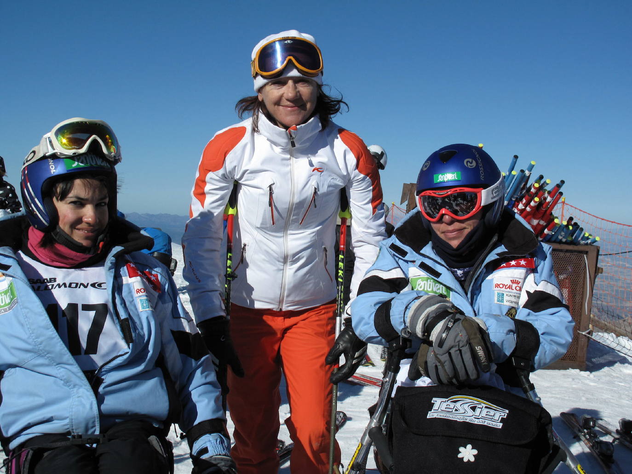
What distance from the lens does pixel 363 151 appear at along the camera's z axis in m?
2.81

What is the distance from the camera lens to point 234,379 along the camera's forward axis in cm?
283

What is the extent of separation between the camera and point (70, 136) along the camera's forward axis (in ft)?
6.74

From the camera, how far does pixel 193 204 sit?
8.90ft

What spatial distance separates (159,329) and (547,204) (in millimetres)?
5047

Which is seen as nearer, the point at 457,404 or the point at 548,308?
the point at 457,404

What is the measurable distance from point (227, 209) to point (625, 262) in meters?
8.45

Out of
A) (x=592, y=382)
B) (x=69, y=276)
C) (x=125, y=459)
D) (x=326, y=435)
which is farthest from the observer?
(x=592, y=382)

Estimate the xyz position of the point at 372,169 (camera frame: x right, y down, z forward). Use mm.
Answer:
(345, -408, 2844)

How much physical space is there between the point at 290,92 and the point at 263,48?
0.31 meters

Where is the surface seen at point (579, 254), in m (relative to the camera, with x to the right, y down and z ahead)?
(3.32, 0.22, 5.90)

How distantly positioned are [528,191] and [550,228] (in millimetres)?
545

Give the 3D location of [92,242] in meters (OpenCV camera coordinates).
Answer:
(-1.00, 0.02, 2.09)

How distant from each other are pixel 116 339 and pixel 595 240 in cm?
603

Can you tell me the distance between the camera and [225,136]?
8.78 ft

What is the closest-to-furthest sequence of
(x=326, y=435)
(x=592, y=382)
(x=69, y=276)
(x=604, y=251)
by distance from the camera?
(x=69, y=276), (x=326, y=435), (x=592, y=382), (x=604, y=251)

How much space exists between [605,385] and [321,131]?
5077mm

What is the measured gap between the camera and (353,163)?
2779 mm

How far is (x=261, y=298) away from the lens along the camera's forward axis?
110 inches

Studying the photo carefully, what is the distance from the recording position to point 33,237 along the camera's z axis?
80.8 inches

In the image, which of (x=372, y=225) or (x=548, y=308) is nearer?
(x=548, y=308)

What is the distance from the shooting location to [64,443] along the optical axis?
168cm

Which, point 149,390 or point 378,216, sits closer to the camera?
point 149,390
